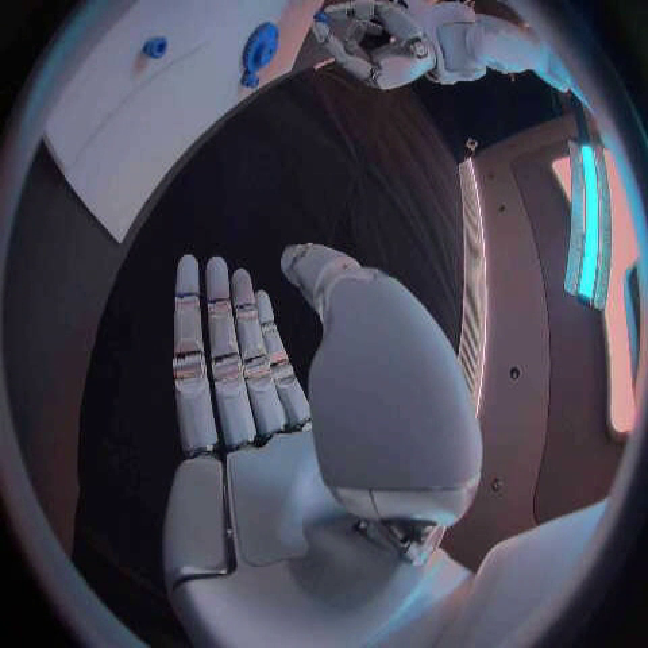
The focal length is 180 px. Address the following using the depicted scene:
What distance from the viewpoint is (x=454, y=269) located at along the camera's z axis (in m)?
1.362
